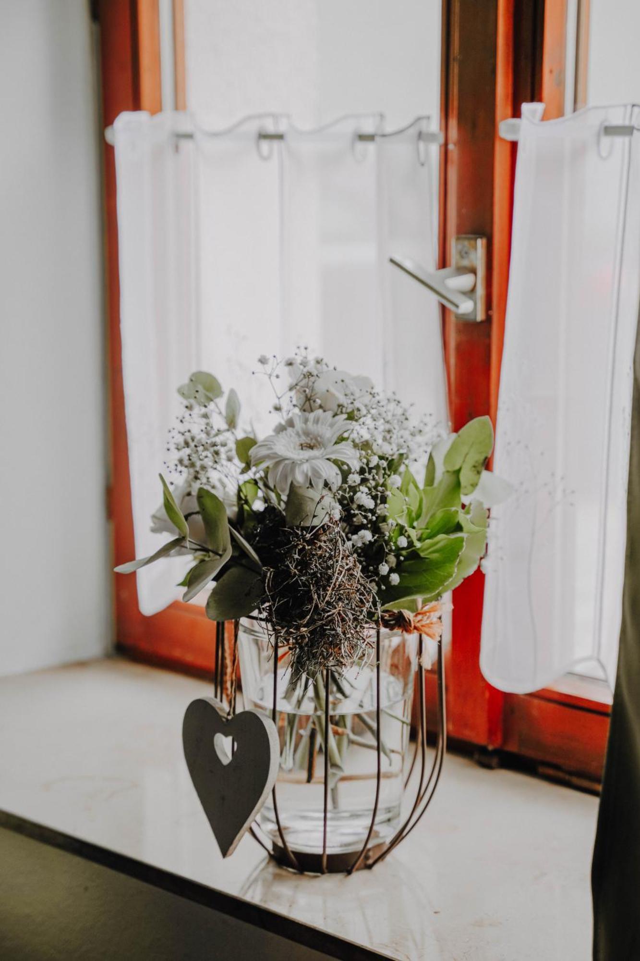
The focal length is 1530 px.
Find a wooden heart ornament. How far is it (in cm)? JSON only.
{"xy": [229, 765], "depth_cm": 123.6}
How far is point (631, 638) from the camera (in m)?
1.140
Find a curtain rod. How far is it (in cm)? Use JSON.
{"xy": [281, 134], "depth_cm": 151.6}
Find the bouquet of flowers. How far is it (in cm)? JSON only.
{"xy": [324, 509], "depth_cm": 119.0}
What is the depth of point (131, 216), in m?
1.656
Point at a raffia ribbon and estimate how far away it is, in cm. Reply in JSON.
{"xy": [418, 620], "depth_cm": 124.0}
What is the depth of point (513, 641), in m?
1.392
